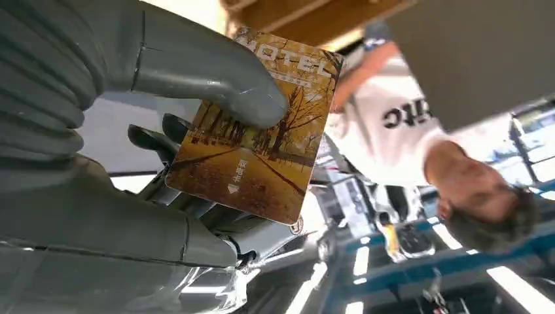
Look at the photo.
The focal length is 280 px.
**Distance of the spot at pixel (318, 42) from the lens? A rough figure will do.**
10 inches

